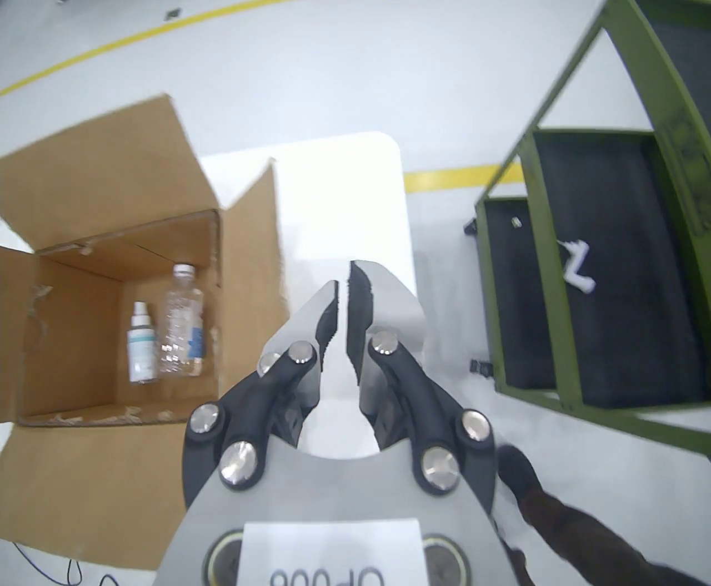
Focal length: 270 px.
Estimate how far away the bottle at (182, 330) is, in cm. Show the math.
Real size ~ 17.8 cm
Edges: (180, 375), (185, 264)
Size in pixels = sqrt((185 - 180)**2 + (375 - 264)**2) = 111 px
Distance = focal length * real size / size in pixels = 270 * 17.8 / 111 = 43.3 cm
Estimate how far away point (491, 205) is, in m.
0.94
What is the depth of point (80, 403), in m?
0.39
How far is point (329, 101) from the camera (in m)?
1.31
